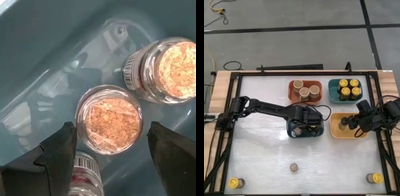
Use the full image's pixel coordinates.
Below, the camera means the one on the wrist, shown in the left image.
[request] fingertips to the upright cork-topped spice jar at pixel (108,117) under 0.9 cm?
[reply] no
